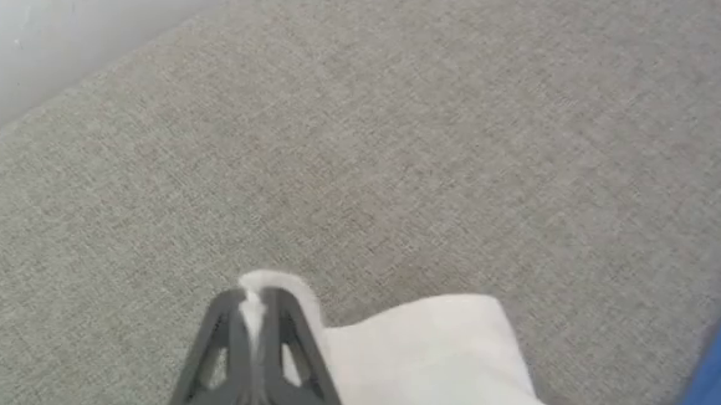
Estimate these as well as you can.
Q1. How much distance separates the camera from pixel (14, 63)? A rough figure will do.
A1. About 0.29 m from the camera.

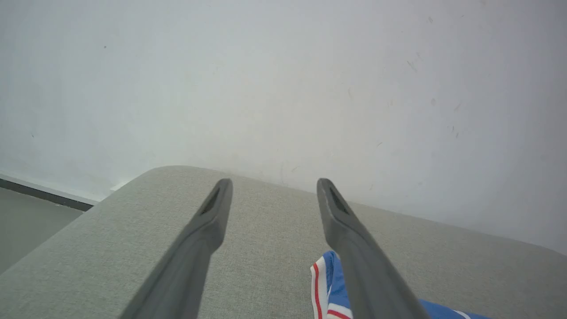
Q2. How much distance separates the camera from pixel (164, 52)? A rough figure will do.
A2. About 0.54 m from the camera.

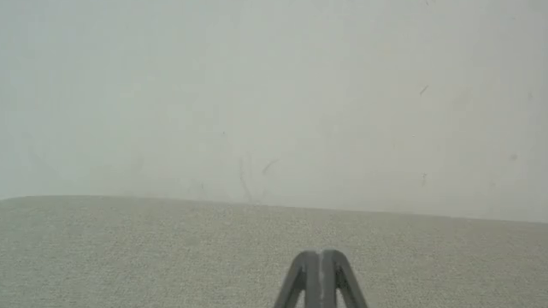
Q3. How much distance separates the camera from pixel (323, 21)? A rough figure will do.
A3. About 0.52 m from the camera.

